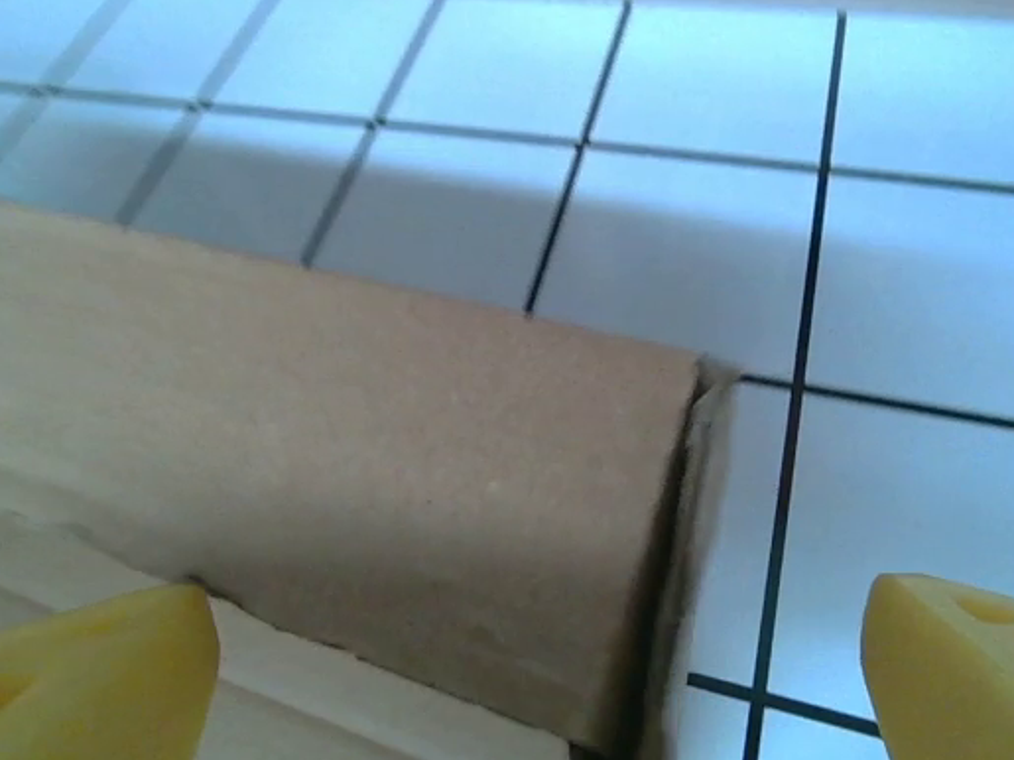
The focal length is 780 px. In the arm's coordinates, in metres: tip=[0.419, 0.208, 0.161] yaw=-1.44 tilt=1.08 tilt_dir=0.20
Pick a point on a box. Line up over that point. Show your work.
Box: at (451, 493)
Spot straight below the gripper: (536, 622)
Offset right in the picture ≈ -0.009 m
Offset up in the picture ≈ 0.015 m
Picture right, in the arm's axes = (cos(yaw), sin(yaw)) = (cos(-1.44), sin(-1.44)) = (0.130, -0.991)
Picture up, in the arm's axes = (-sin(yaw), cos(yaw)) = (0.991, 0.130)
Move = offset right · picture right + offset up · picture up = -0.009 · (0.130, -0.991) + 0.015 · (0.991, 0.130) = (0.014, 0.011) m
Goal = tip + move = (0.419, 0.208) + (0.014, 0.011) = (0.433, 0.219) m
Length of the move = √(0.014² + 0.011²) = 0.018 m
Lined up already (within 0.02 m)? 0.018 < 0.02, so yes
